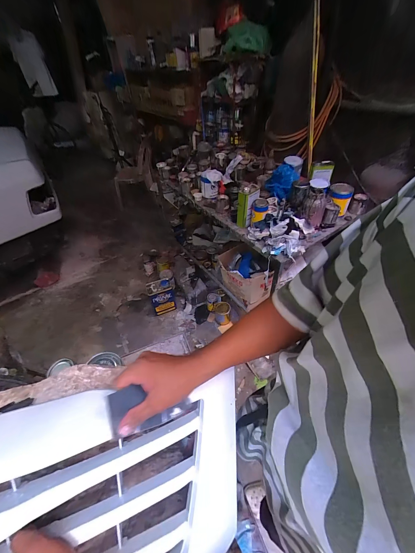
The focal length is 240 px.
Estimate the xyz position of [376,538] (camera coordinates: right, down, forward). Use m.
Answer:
(0.119, 0.184, 0.165)

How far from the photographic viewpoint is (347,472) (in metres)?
0.207

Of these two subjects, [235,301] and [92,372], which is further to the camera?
[235,301]

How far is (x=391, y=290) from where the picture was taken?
21.0 cm

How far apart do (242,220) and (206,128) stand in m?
1.269

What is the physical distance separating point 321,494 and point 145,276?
185.7 cm

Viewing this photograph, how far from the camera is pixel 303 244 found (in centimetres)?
105.5

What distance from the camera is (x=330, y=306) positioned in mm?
318

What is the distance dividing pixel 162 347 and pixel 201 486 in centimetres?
47.0

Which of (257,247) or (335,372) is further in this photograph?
(257,247)

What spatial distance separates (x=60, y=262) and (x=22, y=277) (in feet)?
0.921

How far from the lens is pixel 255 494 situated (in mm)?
985

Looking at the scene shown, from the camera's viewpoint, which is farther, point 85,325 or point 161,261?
point 161,261

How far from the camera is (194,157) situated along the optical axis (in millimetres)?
1532

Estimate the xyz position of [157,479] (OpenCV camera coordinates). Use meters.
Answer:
(-0.069, 0.284, 0.329)

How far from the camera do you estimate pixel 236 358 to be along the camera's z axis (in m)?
0.361

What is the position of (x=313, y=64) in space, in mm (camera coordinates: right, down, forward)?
(595, -1188, 1317)

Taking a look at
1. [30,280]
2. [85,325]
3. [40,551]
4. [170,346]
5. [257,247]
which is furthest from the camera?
[30,280]

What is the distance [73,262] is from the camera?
2092mm

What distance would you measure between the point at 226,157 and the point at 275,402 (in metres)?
1.482

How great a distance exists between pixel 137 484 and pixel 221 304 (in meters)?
1.224

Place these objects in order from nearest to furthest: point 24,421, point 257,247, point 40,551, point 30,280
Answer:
point 40,551, point 24,421, point 257,247, point 30,280

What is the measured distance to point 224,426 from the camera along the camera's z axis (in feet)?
1.193
